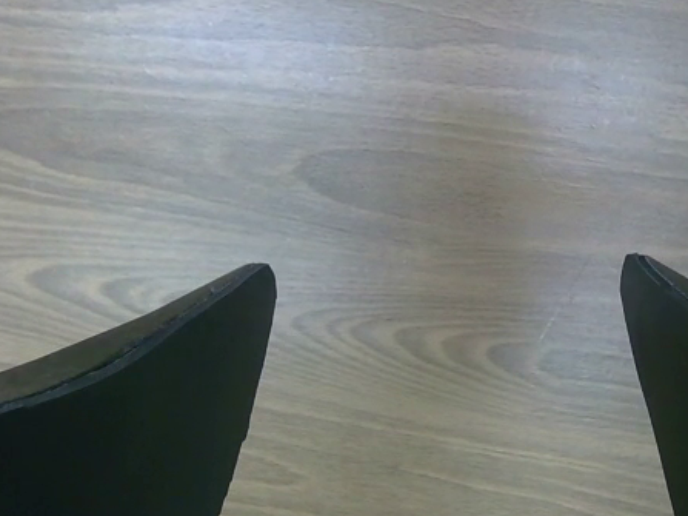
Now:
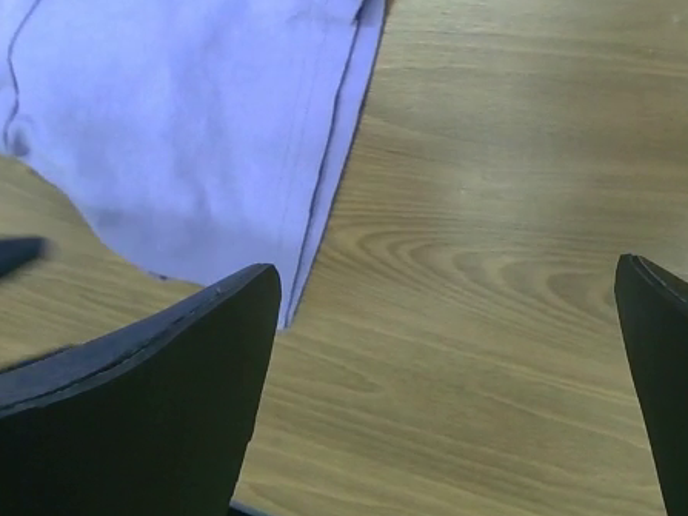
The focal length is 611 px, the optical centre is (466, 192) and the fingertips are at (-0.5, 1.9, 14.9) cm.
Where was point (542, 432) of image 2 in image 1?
[476, 504]
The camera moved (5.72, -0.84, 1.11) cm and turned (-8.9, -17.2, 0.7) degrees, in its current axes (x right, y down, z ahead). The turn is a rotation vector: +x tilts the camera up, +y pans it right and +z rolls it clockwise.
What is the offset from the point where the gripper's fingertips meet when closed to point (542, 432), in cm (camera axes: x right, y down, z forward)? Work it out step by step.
Match in image 1: (476, 504)
Lens distortion: small
With the camera's turn undone = (476, 504) rotated by (8.9, 17.2, -0.7) degrees = (663, 403)
Parallax in x = 663 − 542 = 121 px
Pixels from centre = 663 − 466 = 197 px
Depth = (focal length × move right − pixels from centre × move ahead) ÷ parallax = (611 × 5.72 − 197 × 1.11) ÷ 121 = (3494.92 − 218.67) ÷ 121 = 3276.25 ÷ 121 = 27.1 cm
Right of the camera = (x − centre x) × depth ÷ focal length = (542 − 466) × 27.1 ÷ 611 = 3.4 cm
Down from the camera = (y − centre y) × depth ÷ focal length = (432 − 192) × 27.1 ÷ 611 = 10.6 cm
Offset = (right, down, depth) − fingertips = (3.4, 10.6, 27.1) − (-0.5, 1.9, 14.9) = (3.9, 8.7, 12.2) cm
Between the fingers? no
